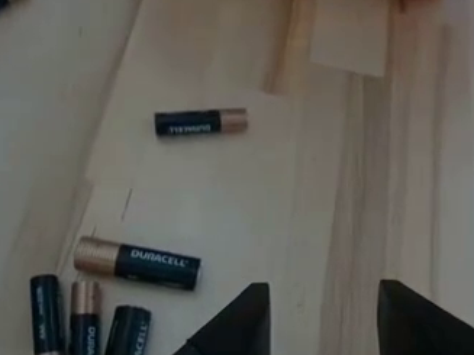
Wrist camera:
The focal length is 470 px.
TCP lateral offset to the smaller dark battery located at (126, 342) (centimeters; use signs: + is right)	-6.2
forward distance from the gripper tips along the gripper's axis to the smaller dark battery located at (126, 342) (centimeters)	5.1
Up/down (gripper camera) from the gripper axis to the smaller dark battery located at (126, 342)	down
